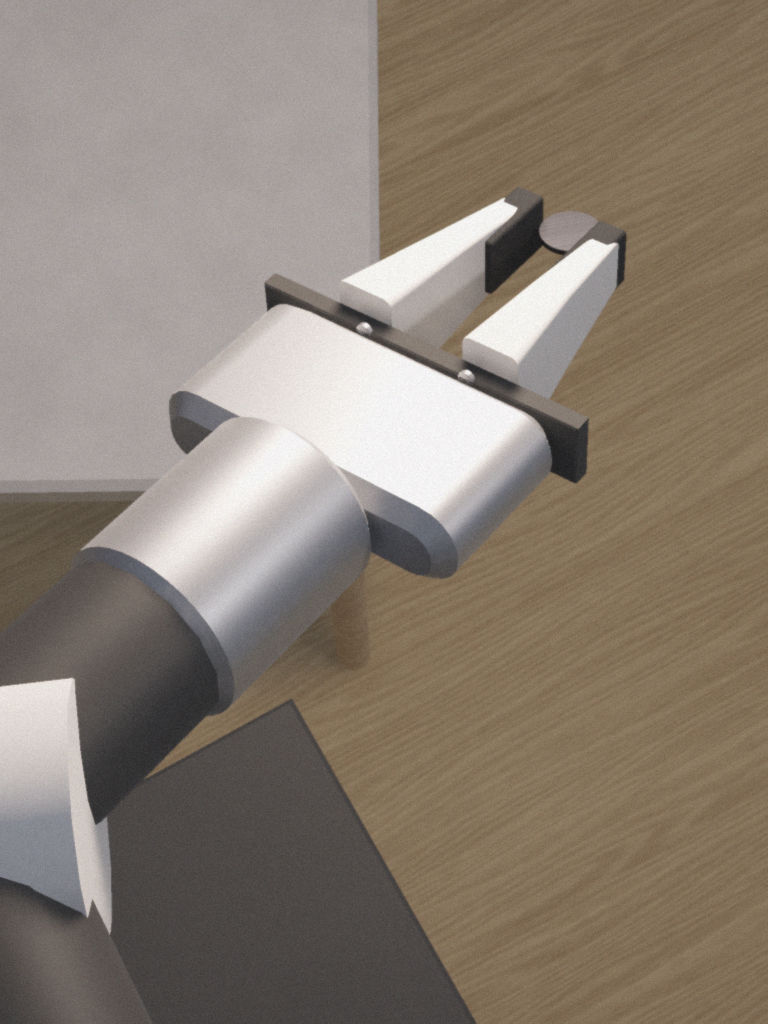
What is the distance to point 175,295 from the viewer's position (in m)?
1.398

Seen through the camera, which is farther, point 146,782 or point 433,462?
point 146,782

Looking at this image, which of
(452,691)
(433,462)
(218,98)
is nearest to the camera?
(433,462)

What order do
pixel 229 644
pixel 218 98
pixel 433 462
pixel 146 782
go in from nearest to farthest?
pixel 229 644
pixel 433 462
pixel 146 782
pixel 218 98

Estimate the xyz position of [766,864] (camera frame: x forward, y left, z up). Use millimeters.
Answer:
(1728, -309, -285)

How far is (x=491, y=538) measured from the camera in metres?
1.825

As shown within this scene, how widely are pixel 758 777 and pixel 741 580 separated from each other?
170 mm

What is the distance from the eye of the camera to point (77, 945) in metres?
0.451

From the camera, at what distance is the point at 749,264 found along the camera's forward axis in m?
1.909

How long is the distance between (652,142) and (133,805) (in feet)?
4.050

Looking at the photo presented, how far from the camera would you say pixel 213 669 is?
19.98 inches

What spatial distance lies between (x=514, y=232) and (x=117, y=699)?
7.98 inches

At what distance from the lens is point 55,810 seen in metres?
0.454

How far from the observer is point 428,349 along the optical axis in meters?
0.577

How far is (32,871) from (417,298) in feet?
0.685

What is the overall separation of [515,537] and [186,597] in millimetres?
1333

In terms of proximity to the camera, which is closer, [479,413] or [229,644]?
[229,644]

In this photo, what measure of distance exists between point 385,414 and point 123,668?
10.8 centimetres

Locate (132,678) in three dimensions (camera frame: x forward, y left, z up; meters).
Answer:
(0.492, 0.058, -0.038)

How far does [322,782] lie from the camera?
85.9 cm

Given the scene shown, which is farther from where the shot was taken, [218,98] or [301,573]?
[218,98]

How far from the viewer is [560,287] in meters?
0.587

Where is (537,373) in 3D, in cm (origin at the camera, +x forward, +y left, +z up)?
(57.9, -4.2, 3.7)
